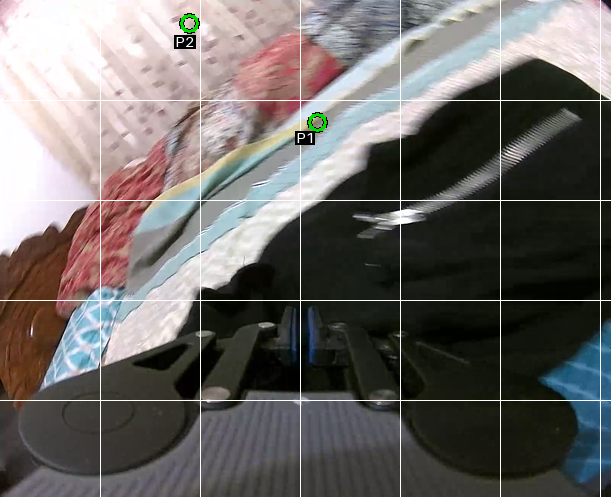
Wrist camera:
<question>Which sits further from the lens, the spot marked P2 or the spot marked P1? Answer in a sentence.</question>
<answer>Seen from the camera, of the spot marked P1 and the spot marked P2 the further one is the spot marked P2.</answer>
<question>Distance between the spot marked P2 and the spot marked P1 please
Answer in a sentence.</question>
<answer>distance from the spot marked P2 to the spot marked P1 is roughly 985 mm</answer>
